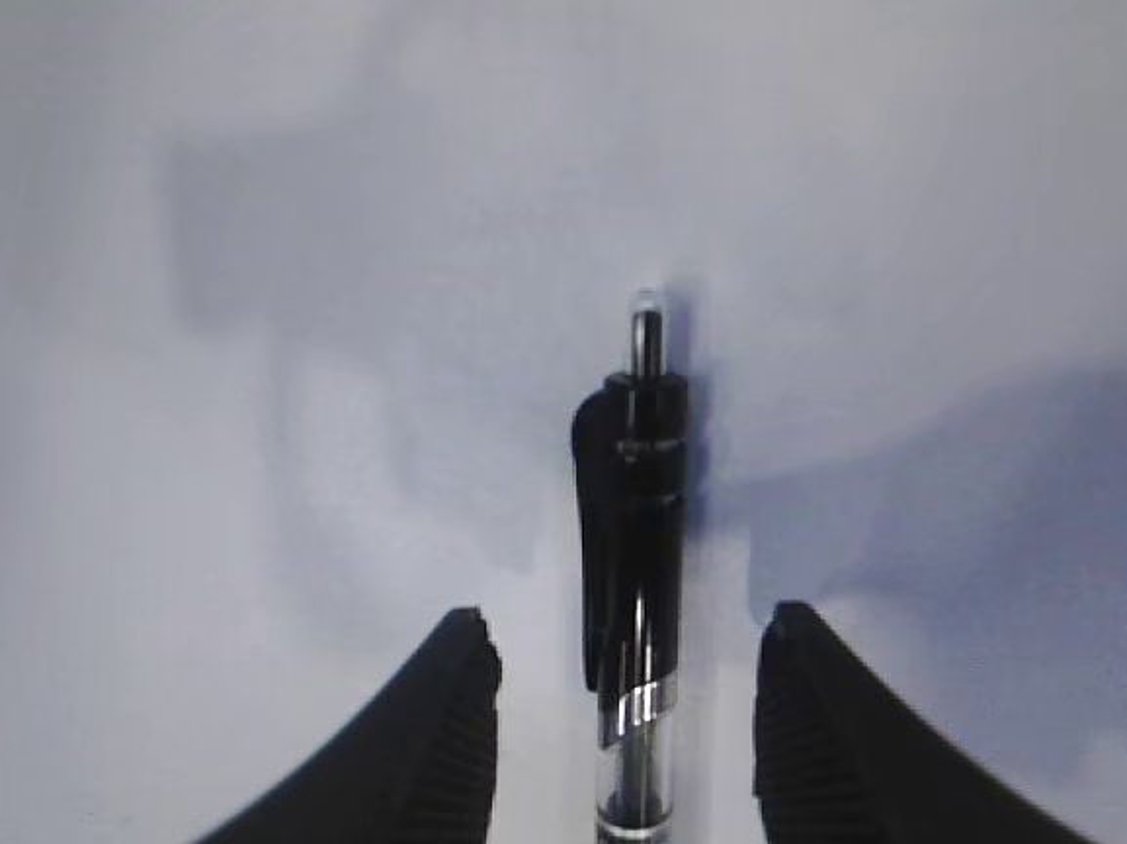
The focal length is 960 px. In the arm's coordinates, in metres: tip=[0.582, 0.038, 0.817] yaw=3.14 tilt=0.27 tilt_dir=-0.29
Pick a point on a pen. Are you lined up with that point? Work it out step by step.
Pen: pixel (633, 643)
Going straight down, the gripper lands at: (639, 589)
Gap right in the image ≈ -0.001 m
Gap up in the image ≈ -0.008 m
Image right, in the arm's axes = (cos(yaw), sin(yaw)) = (cos(3.14), sin(3.14)) = (-1.000, 0.002)
Image up, in the arm's axes = (-sin(yaw), cos(yaw)) = (-0.002, -1.000)
Move = gap right × image right + gap up × image up = -0.001 × (-1.000, 0.002) + (-0.008) × (-0.002, -1.000) = (0.001, 0.008) m
New position = tip + move = (0.582, 0.038) + (0.001, 0.008) = (0.583, 0.046) m
Length of the move = √(0.001² + 0.008²) = 0.008 m
Lined up (within 0.02 m)? 0.008 < 0.02, so yes
